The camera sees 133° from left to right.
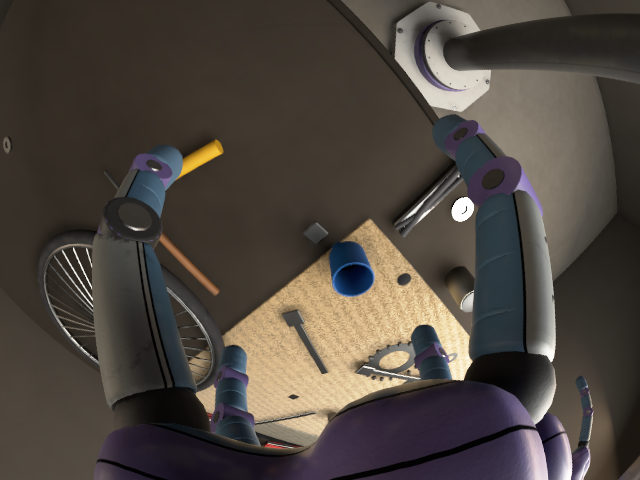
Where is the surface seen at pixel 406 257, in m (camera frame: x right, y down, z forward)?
(0.196, 0.040, 0.605)

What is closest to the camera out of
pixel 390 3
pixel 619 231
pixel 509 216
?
pixel 509 216

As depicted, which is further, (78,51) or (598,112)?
(598,112)

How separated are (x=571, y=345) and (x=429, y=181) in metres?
2.055

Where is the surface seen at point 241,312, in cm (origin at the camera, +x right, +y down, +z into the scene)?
(-19.6, 18.1, 65.5)

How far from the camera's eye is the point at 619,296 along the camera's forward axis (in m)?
1.181

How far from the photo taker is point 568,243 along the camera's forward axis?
1.586 m

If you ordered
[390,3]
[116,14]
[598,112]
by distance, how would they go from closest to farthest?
[116,14] < [390,3] < [598,112]

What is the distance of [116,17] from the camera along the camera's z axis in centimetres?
29.8

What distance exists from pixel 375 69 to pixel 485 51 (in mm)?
567

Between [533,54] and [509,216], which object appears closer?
[509,216]

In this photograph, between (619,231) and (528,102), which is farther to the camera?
(619,231)

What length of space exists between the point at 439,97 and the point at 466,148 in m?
1.221

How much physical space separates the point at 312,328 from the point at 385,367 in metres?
0.316

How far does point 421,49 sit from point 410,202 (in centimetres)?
81.4

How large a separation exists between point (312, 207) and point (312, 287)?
0.191 m

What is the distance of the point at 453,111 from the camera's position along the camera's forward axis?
3.672 feet

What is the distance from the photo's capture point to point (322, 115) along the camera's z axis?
0.445m

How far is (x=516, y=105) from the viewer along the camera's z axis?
3.582 ft

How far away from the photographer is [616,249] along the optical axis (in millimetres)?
1363

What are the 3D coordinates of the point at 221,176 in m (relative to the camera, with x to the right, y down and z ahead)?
(-0.184, -0.119, 0.486)

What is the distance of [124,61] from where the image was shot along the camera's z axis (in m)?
0.350

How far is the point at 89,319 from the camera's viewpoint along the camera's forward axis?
0.614 meters
